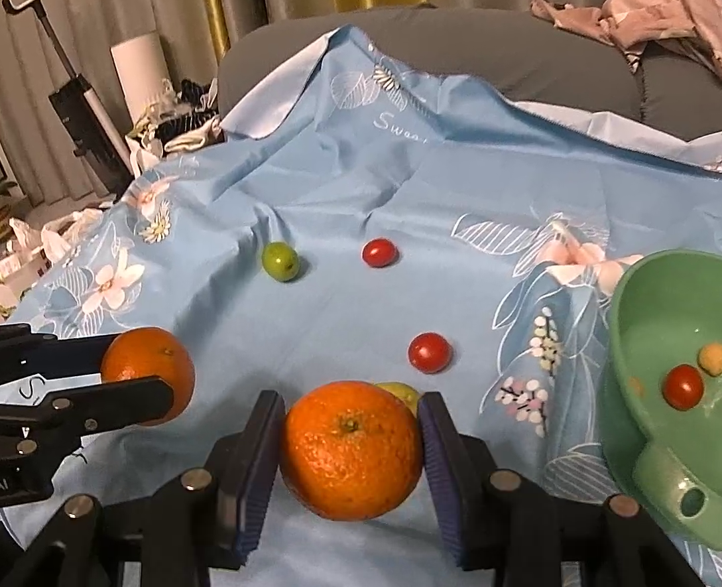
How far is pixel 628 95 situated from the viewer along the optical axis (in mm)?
458

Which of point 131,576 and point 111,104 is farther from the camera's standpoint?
point 111,104

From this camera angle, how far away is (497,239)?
34.1 cm

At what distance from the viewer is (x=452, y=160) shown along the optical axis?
515mm

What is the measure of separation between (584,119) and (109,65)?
1568 mm

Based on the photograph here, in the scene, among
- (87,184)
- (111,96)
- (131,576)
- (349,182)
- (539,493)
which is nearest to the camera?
(539,493)

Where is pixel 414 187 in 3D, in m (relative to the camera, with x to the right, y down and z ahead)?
(0.061, -0.122, 0.454)

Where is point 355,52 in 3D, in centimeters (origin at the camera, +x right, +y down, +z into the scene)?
(-0.7, -38.5, 57.1)

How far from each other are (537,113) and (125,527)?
60.6cm

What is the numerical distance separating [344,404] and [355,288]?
251 millimetres

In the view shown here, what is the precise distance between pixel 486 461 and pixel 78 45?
1.831m

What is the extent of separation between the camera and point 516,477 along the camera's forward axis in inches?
3.01

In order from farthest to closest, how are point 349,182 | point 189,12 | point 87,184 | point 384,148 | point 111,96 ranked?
point 87,184, point 111,96, point 189,12, point 384,148, point 349,182

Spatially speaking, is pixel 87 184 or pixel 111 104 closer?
pixel 111 104

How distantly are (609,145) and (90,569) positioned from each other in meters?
0.644

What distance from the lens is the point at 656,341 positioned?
0.243 metres

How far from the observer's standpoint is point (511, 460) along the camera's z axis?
0.193 m

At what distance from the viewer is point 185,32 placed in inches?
40.52

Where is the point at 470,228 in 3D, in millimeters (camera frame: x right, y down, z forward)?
(97, -58, 350)

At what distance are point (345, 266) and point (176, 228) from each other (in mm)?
224

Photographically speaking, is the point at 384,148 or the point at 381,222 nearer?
the point at 381,222

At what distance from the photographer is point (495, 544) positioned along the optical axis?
63mm

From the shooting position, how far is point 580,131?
0.484 m
